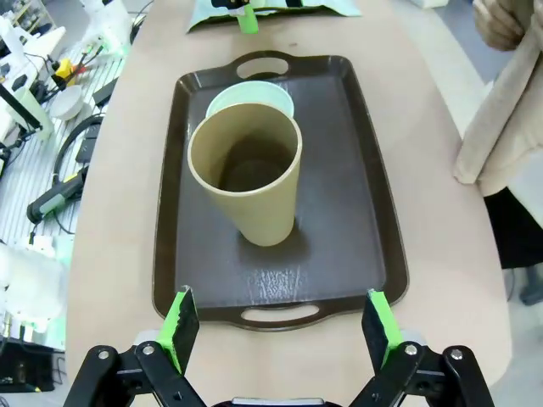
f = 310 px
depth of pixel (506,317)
about 29.5 cm

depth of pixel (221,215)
about 38.2 cm

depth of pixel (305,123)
about 42.9 cm

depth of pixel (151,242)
about 37.9 cm

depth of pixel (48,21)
about 224.3 cm

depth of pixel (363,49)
about 49.0 cm

